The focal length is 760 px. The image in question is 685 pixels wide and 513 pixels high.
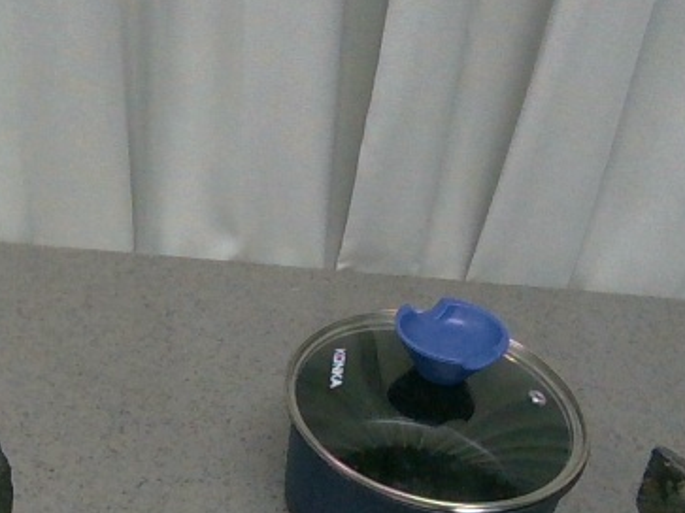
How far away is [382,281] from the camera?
2.389ft

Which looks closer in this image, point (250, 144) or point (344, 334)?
point (344, 334)

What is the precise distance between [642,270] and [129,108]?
50.5 centimetres

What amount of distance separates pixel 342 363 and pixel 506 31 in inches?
13.55

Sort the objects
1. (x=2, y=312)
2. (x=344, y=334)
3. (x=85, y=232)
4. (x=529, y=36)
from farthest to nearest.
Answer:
(x=85, y=232) → (x=529, y=36) → (x=2, y=312) → (x=344, y=334)

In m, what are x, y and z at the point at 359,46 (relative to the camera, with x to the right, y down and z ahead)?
(0.012, -0.173, 0.649)

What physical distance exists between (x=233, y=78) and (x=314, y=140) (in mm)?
87

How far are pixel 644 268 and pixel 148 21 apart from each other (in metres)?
0.510

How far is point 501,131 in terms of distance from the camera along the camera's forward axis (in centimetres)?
69.1

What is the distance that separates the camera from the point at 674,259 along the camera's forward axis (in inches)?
29.65

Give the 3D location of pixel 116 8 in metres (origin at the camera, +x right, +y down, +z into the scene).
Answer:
(-0.185, -0.202, 0.617)

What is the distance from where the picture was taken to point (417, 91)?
64.4 centimetres

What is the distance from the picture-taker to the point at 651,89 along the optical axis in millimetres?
679

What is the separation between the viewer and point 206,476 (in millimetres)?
470

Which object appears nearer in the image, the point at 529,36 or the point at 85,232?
the point at 529,36

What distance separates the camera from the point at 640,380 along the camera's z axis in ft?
2.104

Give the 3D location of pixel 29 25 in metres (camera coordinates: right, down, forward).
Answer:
(-0.259, -0.192, 0.616)

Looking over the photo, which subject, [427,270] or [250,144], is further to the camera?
[427,270]

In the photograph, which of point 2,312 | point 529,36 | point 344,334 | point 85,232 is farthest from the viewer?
point 85,232

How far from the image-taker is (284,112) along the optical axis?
654 mm

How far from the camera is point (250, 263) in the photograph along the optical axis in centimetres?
73.1

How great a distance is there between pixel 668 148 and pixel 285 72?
338 millimetres

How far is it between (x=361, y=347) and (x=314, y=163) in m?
0.262
